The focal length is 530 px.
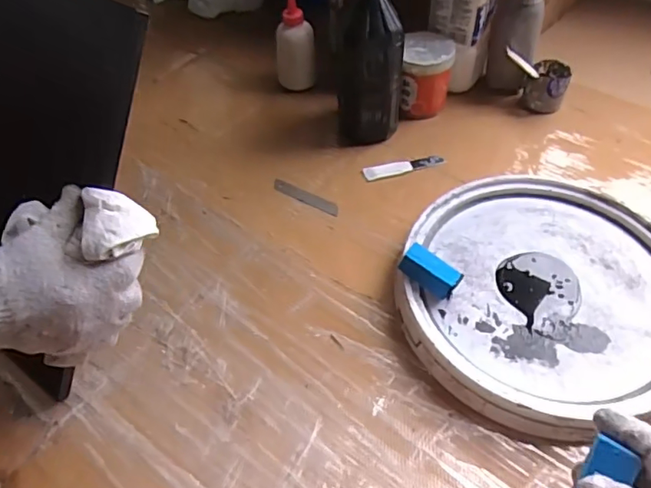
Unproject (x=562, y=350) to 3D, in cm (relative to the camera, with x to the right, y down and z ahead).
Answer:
(22.5, 10.1, 50.1)

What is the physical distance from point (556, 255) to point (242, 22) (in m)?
0.72

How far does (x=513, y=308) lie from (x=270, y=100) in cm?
48.9

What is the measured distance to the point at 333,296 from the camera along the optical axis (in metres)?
0.57

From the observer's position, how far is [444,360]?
48.5 centimetres

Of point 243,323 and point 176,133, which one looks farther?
point 176,133

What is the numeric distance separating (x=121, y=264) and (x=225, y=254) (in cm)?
19.8

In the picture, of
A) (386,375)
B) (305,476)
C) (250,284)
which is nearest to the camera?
(305,476)

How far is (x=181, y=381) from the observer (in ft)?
1.68

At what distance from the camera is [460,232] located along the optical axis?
0.60 meters

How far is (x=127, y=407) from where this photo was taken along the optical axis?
49.5 centimetres

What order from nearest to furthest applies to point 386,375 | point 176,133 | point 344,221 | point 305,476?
point 305,476 → point 386,375 → point 344,221 → point 176,133

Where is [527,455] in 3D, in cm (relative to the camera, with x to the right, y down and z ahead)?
(17.7, 18.5, 46.2)

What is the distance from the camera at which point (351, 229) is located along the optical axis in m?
0.64

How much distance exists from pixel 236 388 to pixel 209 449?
0.06m

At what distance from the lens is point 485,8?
71.2 centimetres

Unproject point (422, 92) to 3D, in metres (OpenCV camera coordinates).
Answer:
(0.135, -0.211, 0.736)

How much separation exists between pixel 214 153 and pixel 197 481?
441mm

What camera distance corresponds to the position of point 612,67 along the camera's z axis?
0.85m

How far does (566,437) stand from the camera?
456 mm

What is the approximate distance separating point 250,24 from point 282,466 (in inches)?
31.60

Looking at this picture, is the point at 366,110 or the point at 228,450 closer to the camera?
the point at 228,450

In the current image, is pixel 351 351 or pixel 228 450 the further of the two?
pixel 351 351
